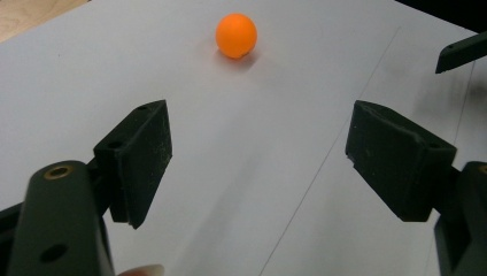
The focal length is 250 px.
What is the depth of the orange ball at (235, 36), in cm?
23.8
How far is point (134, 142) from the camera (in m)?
0.077
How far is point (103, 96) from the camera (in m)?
0.212
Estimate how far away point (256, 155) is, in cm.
19.8
